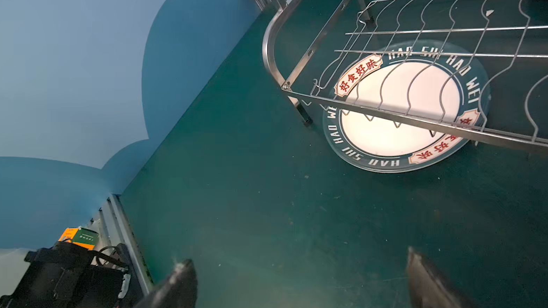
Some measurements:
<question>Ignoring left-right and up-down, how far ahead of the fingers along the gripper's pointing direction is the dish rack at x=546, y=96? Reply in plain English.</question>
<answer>I'd say 16.2 cm.</answer>
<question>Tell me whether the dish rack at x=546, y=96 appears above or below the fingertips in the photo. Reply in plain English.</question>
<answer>The dish rack at x=546, y=96 appears above the fingertips in the photo.</answer>
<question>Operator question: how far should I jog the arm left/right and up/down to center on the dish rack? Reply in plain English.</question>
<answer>25.4 cm right and 1.3 cm up.</answer>
